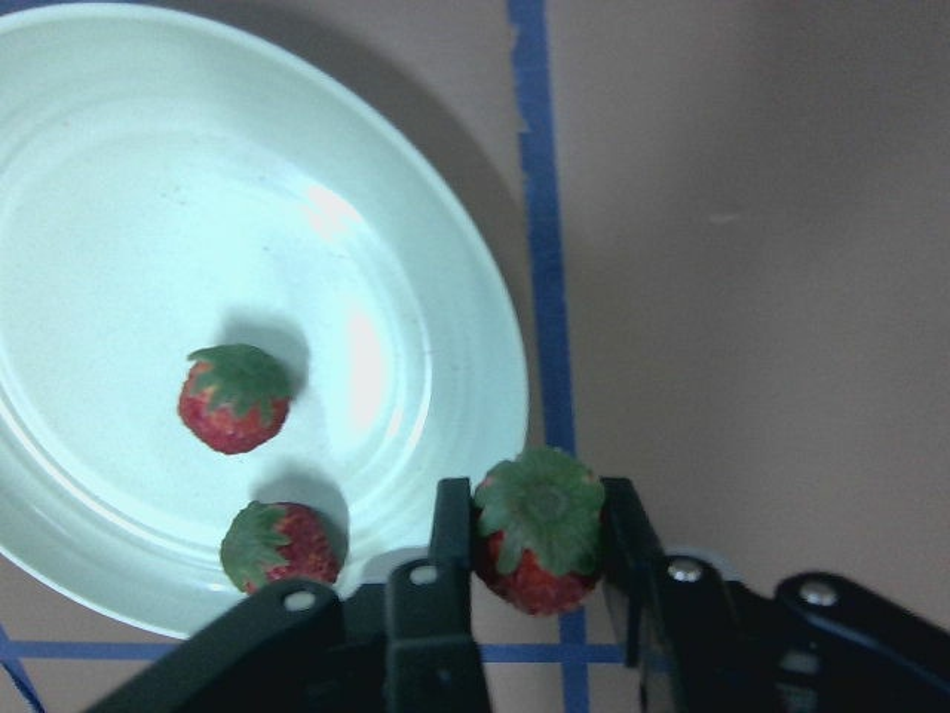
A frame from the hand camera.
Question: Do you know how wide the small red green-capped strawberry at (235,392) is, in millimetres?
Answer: 29 mm

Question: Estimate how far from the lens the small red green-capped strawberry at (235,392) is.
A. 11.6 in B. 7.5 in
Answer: B.

